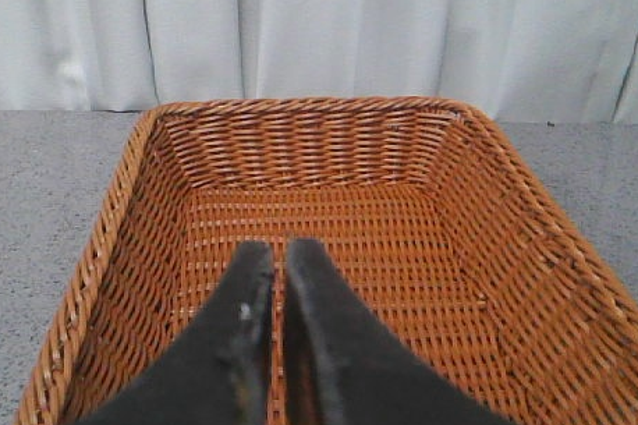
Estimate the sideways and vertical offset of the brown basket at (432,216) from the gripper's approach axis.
right by 10.8 centimetres / down by 14.3 centimetres

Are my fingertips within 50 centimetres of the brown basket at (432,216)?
yes

